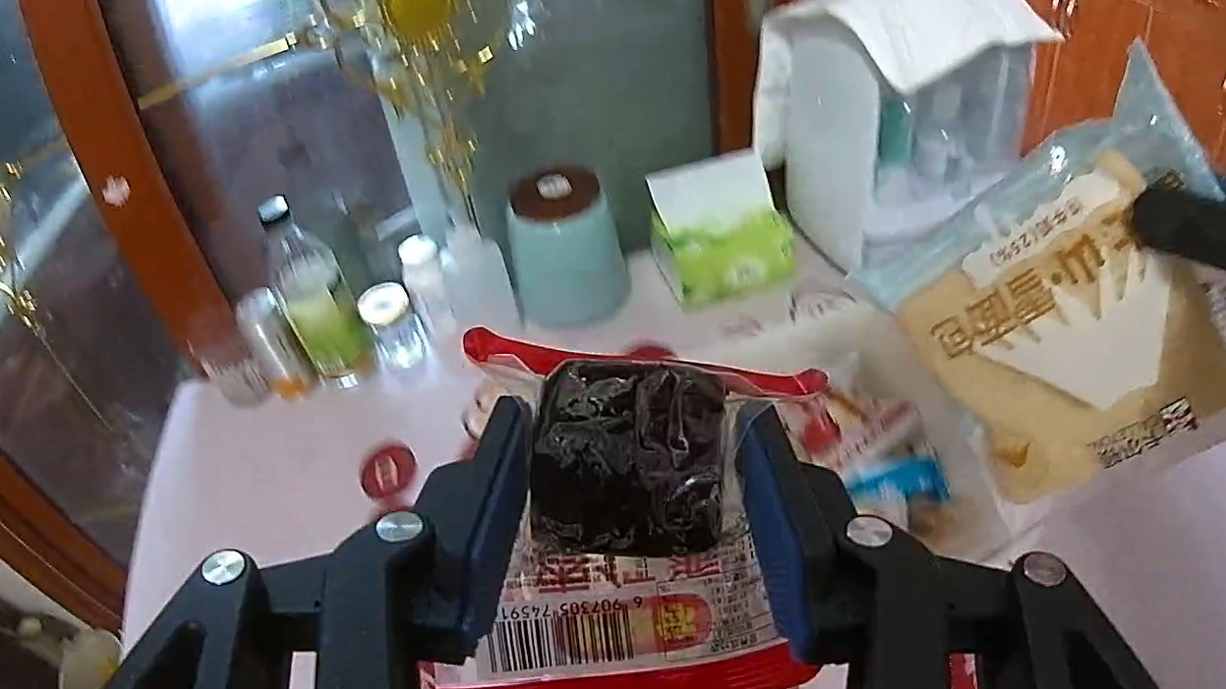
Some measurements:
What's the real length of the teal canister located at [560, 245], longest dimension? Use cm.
16.0 centimetres
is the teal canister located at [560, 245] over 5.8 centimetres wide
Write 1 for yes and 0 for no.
1
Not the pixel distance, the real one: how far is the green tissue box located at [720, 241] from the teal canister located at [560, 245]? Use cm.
15.8 centimetres
